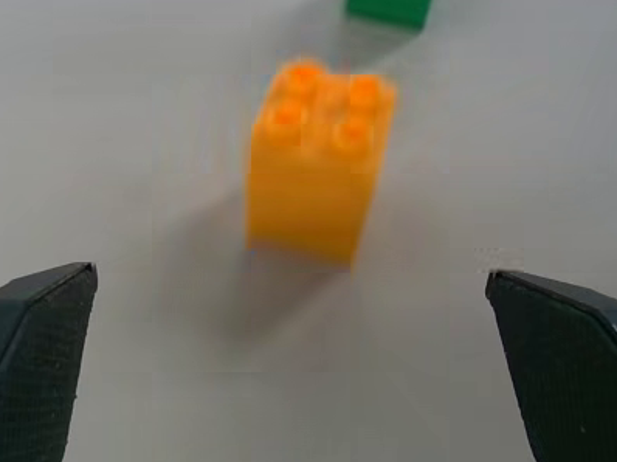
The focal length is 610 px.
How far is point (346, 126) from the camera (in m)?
0.146
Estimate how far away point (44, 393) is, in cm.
7.5
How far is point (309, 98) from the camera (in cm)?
15.7
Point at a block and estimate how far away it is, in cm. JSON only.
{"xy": [321, 127], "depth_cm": 15.3}
